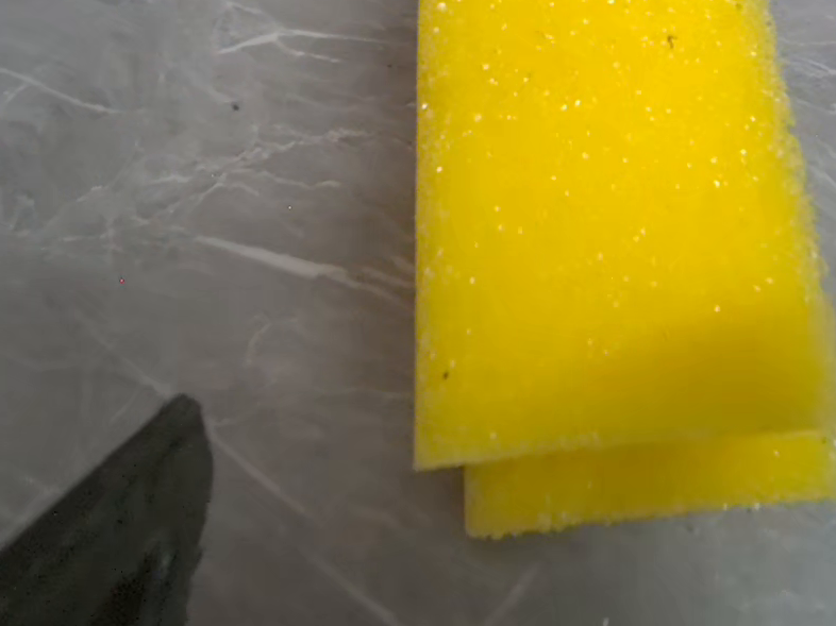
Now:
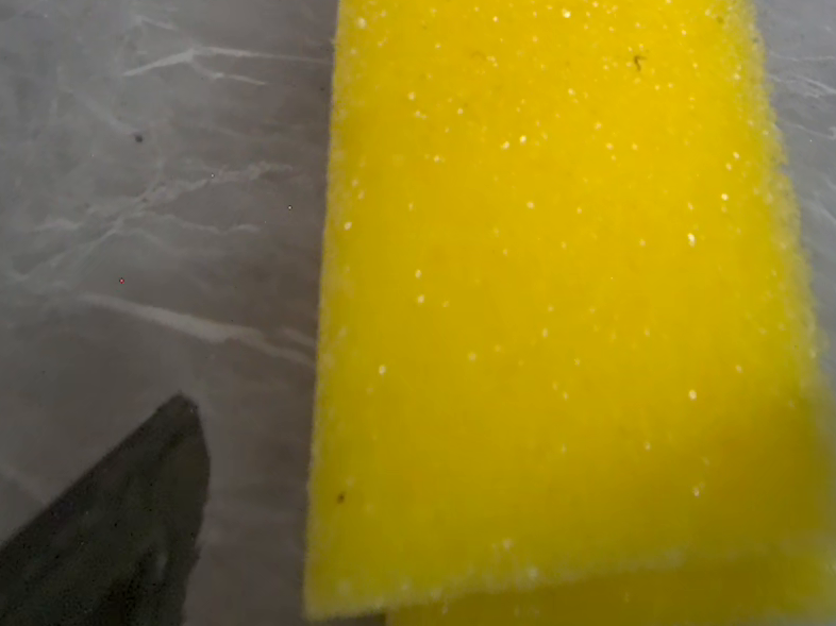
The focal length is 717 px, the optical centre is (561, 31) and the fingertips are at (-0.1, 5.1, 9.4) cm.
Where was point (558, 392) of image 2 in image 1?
[611, 301]
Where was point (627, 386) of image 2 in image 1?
[665, 298]
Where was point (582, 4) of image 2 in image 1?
out of view
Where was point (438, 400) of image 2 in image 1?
[516, 306]
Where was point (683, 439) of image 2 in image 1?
[710, 341]
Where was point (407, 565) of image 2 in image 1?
[497, 426]
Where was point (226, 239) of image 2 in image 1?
[313, 193]
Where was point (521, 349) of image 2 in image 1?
[581, 268]
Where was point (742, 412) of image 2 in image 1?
[758, 322]
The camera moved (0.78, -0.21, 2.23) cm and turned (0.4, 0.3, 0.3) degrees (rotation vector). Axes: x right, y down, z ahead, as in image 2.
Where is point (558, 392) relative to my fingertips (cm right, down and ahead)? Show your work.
In image 1: (611, 301)
Lens distortion: small
With the camera's turn undone = (611, 301) rotated by (-0.4, -0.3, -0.3) degrees = (609, 306)
Shift in y = 306 - 392 = -86 px
Pixels from centre = 306 - 31 = 275 px
Depth = (focal length · move down - pixels from centre · move ahead) / shift = (717 · (-0.21) - 275 · 2.23) / (-86) = (-150.57 - 613.25) / (-86) = -763.82 / (-86) = 8.9 cm
Right of the camera ≈ 0.0 cm
Down from the camera ≈ 4.2 cm
Offset = (right, down, depth) - fingertips = (0.0, 4.2, 8.9) - (-0.1, 5.1, 9.4) = (0.1, -0.9, -0.5) cm
Between the fingers? maybe
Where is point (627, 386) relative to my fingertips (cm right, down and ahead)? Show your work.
In image 1: (665, 298)
Lens distortion: small
With the camera's turn undone = (665, 298) rotated by (-0.4, -0.3, -0.3) degrees = (663, 303)
Shift in y = 303 - 386 = -83 px
Pixels from centre = 303 - 31 = 272 px
Depth = (focal length · move down - pixels from centre · move ahead) / shift = (717 · (-0.21) - 272 · 2.23) / (-83) = (-150.57 - 606.56) / (-83) = -757.13 / (-83) = 9.1 cm
Right of the camera ≈ 0.8 cm
Down from the camera ≈ 4.2 cm
Offset = (right, down, depth) - fingertips = (0.8, 4.2, 9.1) - (-0.1, 5.1, 9.4) = (0.9, -0.9, -0.3) cm
Between the fingers? yes
